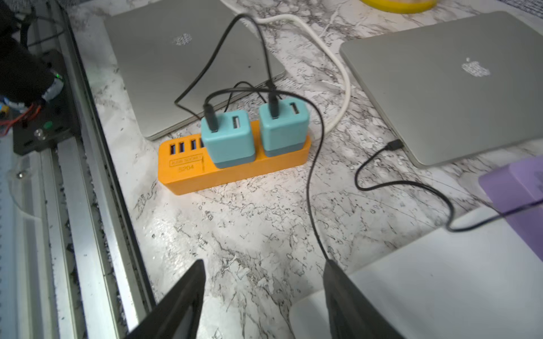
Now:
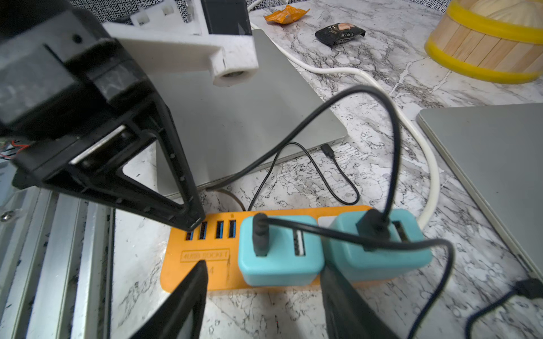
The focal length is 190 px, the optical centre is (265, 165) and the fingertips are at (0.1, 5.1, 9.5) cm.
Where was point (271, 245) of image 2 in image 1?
[219, 125]
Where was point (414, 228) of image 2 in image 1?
[303, 105]
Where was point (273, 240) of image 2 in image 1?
[220, 122]
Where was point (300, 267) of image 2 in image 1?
[237, 133]
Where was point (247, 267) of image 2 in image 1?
[207, 139]
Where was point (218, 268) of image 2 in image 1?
[196, 165]
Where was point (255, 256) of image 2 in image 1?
[211, 132]
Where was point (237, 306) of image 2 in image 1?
[215, 192]
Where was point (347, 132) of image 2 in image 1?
[285, 69]
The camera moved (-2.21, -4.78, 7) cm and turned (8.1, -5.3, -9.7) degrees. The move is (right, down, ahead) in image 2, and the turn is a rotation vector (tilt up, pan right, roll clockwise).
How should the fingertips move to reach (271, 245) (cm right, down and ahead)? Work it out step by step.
Match in image 1: (219, 125)
Lens distortion: small, but non-square pixels can throw off triangulation
Estimated depth ≈ 9.2 cm
Right of the camera ≈ 0.3 cm
Down from the camera ≈ 3.6 cm
Offset = (right, down, depth) - fingertips = (0.3, 3.6, 9.2) - (0.1, 5.1, 9.5) = (0.2, -1.5, -0.3) cm
Between the fingers? maybe
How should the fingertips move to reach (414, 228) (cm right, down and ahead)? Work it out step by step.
Match in image 1: (303, 105)
Lens distortion: small, but non-square pixels can throw off triangulation
Estimated depth ≈ 9.5 cm
Right of the camera ≈ 7.5 cm
Down from the camera ≈ 3.0 cm
Offset = (right, down, depth) - fingertips = (7.5, 3.0, 9.5) - (0.1, 5.1, 9.5) = (7.4, -2.1, 0.0) cm
Between the fingers? no
